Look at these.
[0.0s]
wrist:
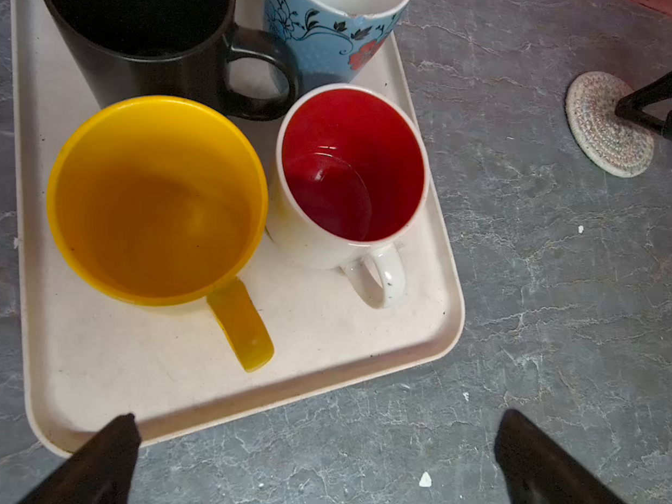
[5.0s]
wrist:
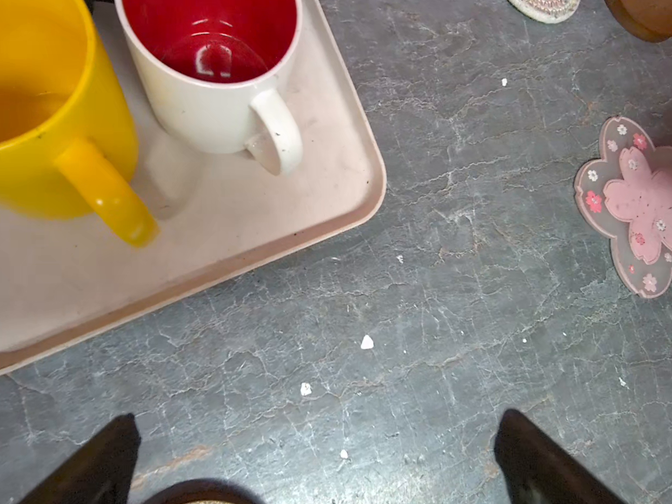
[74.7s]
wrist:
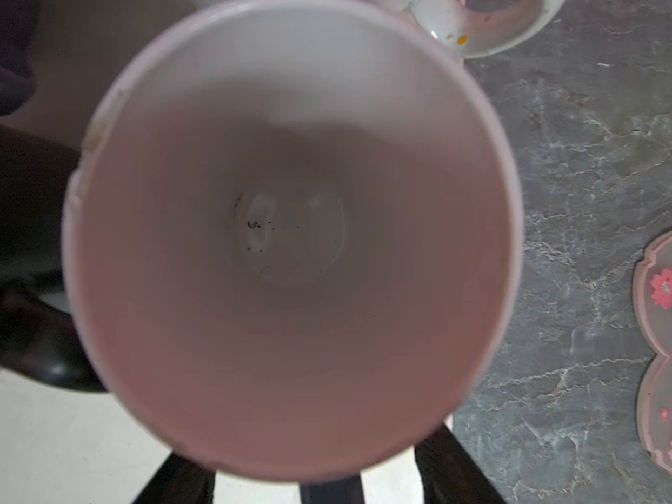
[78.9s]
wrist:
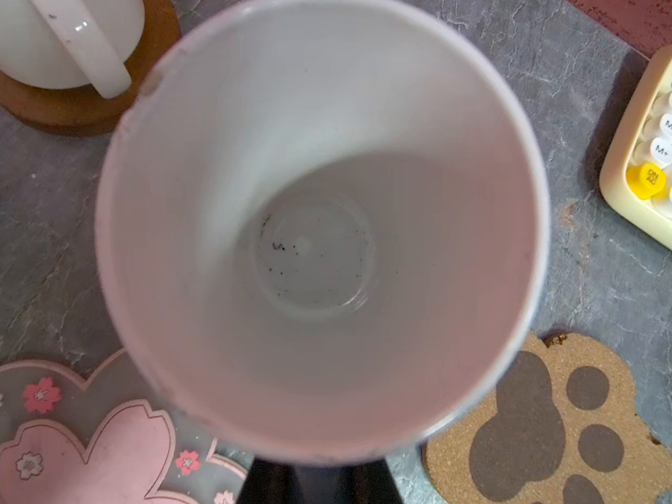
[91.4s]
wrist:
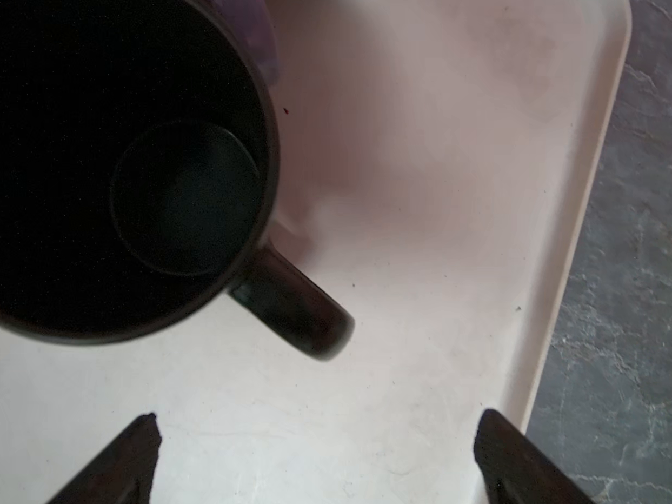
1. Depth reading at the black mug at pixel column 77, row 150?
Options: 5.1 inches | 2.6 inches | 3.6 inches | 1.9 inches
5.1 inches
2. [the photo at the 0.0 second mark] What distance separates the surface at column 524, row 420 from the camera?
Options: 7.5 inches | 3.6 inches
3.6 inches
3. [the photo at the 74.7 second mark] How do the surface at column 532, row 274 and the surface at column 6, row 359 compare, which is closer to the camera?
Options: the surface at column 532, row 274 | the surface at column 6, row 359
the surface at column 6, row 359
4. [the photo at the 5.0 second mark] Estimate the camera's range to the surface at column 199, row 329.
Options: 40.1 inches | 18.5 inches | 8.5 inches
8.5 inches
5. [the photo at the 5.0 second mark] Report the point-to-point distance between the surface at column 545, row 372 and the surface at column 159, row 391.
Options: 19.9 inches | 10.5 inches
10.5 inches
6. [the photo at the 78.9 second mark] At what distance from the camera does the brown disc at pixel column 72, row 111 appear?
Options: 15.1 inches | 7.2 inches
7.2 inches
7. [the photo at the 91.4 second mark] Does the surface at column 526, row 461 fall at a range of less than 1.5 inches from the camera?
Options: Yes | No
No
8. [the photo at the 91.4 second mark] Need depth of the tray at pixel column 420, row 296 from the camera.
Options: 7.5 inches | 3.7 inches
7.5 inches
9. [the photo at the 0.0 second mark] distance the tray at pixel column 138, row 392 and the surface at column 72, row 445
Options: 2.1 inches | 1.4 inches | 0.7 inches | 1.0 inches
1.4 inches
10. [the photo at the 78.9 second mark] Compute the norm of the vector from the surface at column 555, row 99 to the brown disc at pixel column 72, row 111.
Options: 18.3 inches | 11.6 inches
11.6 inches
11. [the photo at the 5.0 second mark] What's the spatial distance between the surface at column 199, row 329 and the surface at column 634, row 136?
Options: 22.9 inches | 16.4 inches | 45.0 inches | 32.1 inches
16.4 inches
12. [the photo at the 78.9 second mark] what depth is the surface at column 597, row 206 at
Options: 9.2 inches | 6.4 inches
9.2 inches
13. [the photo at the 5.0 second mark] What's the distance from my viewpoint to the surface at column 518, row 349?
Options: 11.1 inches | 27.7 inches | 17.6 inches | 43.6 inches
11.1 inches
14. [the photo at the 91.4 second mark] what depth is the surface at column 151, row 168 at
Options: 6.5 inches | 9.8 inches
6.5 inches
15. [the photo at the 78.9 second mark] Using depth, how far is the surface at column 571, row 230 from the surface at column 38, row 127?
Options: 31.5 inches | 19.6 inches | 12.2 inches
12.2 inches
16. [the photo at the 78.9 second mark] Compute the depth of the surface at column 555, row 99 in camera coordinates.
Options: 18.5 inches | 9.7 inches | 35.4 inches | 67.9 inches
9.7 inches
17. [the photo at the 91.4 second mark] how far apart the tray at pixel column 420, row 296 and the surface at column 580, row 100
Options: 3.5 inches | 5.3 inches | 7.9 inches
5.3 inches
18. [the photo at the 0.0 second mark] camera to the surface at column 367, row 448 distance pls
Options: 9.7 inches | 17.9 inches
9.7 inches
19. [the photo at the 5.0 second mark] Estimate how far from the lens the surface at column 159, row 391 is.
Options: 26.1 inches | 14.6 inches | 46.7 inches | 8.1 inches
8.1 inches
